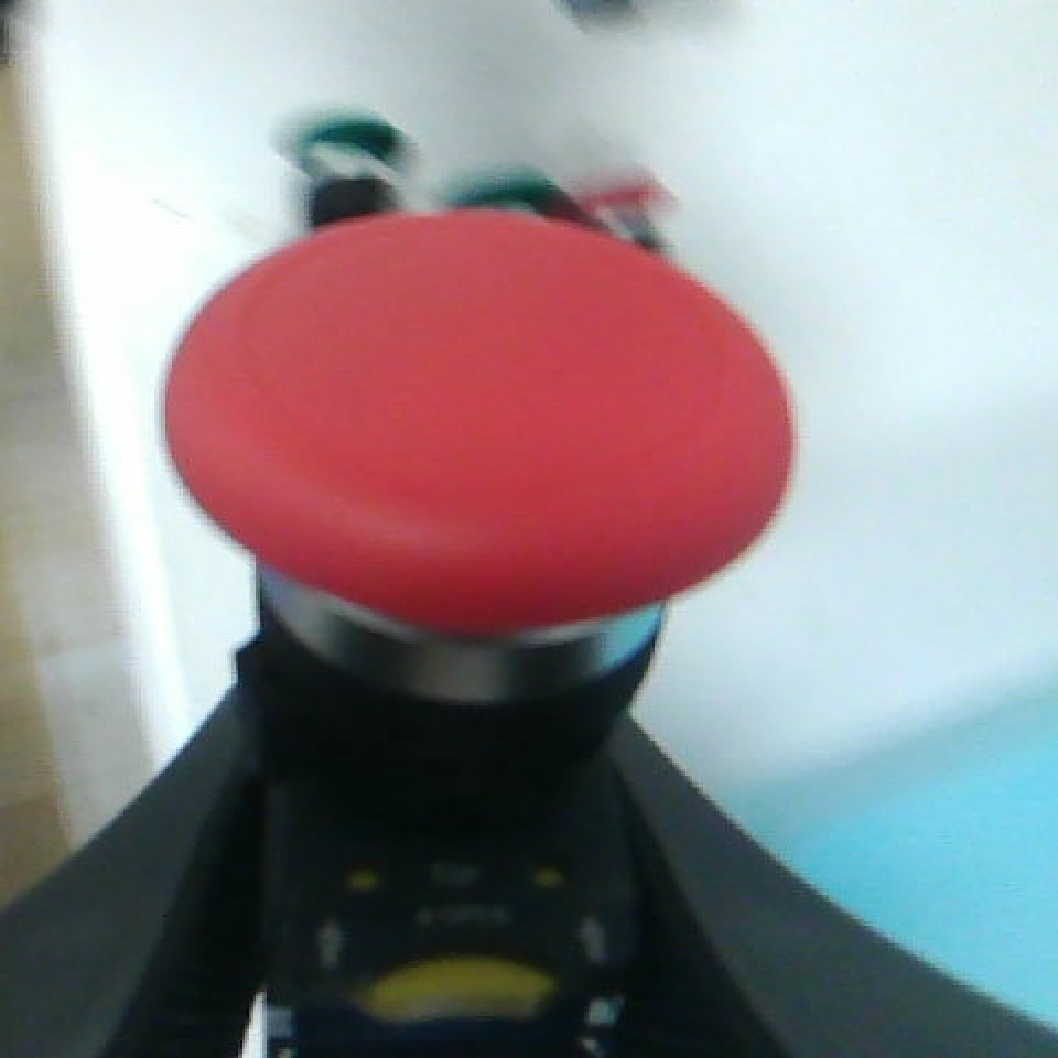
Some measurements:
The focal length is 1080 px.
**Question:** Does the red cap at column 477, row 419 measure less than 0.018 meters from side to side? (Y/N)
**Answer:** N.

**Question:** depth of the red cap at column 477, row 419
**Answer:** 73 millimeters from the camera.

